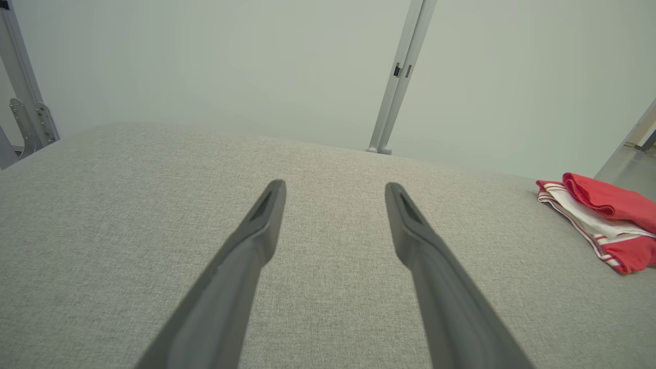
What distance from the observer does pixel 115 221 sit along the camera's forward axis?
233mm

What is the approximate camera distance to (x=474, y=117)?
792 mm

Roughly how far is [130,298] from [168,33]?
0.639 meters

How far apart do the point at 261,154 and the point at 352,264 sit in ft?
0.733

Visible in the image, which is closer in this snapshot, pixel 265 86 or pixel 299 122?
pixel 265 86

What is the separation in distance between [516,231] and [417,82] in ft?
1.701

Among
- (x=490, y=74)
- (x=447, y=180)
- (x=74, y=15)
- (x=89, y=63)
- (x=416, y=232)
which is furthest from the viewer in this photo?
(x=490, y=74)

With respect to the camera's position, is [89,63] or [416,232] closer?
[416,232]

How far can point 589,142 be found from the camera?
0.881 m

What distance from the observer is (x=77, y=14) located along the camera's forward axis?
1.783 feet

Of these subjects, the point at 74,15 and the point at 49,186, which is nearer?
the point at 49,186

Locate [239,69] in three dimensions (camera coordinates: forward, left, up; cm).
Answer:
(64.5, 22.7, 27.5)

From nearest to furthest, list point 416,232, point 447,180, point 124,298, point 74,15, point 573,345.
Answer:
point 416,232
point 124,298
point 573,345
point 447,180
point 74,15

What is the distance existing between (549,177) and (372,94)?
80.8 centimetres

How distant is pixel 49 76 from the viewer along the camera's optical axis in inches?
23.76

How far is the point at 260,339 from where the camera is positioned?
0.581ft

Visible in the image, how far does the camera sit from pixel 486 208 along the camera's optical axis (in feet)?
1.198

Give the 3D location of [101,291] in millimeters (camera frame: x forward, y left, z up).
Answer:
(181, 171, -87)

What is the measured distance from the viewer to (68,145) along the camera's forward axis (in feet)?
1.085

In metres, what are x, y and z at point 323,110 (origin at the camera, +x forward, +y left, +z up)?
(0.722, 0.012, 0.190)

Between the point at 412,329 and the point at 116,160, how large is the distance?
38.4 cm

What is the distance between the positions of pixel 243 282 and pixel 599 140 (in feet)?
4.331

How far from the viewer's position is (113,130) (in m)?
0.384
